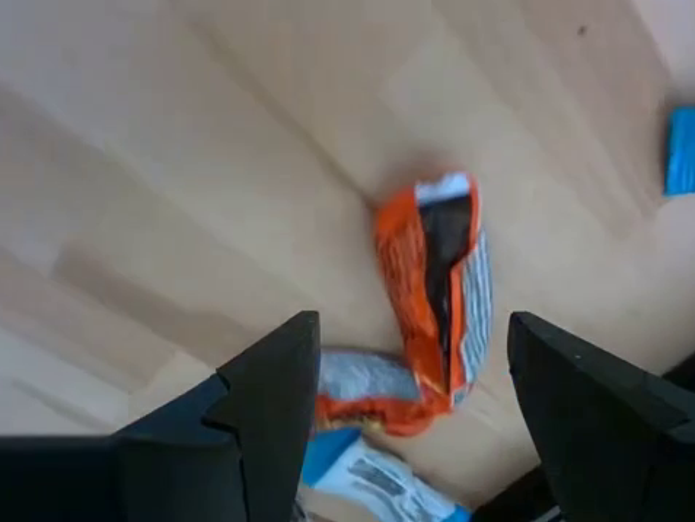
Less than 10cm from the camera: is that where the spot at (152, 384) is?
no
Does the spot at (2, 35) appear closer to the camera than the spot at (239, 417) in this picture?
no
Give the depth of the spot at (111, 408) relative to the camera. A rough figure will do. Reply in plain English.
About 18cm from the camera.
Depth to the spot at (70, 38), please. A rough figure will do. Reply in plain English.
About 12cm.
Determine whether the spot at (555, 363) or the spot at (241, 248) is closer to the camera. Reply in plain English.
Closer: the spot at (555, 363)
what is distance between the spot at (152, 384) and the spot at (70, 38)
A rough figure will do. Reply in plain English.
Somewhere around 11cm.
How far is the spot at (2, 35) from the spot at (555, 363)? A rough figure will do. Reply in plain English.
Just about 14cm.
